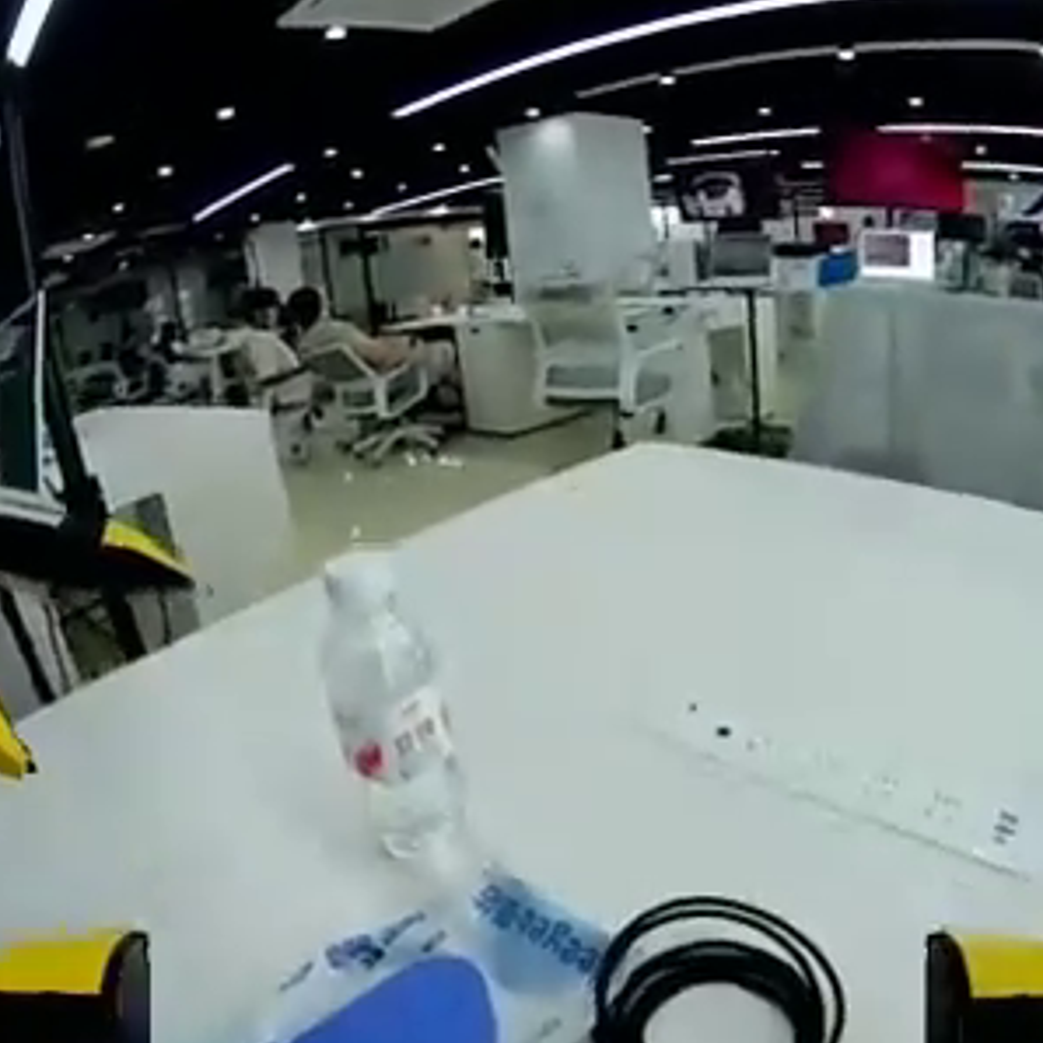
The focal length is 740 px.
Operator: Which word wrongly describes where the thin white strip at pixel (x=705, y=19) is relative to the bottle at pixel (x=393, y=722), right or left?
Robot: Left
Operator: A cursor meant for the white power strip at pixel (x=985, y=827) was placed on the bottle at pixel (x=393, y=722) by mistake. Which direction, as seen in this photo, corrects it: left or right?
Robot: Right
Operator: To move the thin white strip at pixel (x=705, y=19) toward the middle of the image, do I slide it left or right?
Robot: Left
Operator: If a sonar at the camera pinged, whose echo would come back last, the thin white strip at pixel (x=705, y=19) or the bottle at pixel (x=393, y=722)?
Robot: The thin white strip
